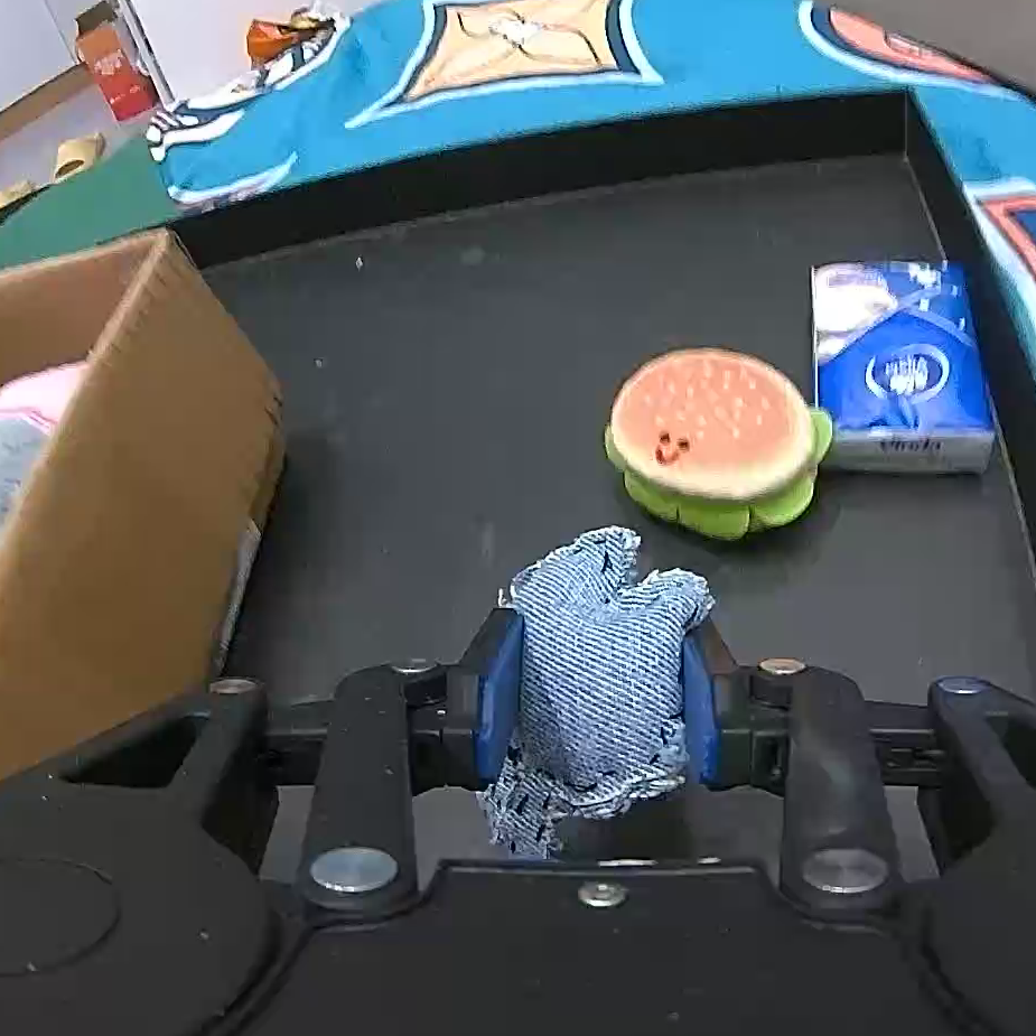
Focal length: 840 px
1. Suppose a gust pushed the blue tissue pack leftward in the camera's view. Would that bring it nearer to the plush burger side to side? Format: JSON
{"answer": "yes"}
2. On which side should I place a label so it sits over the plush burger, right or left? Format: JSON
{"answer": "right"}
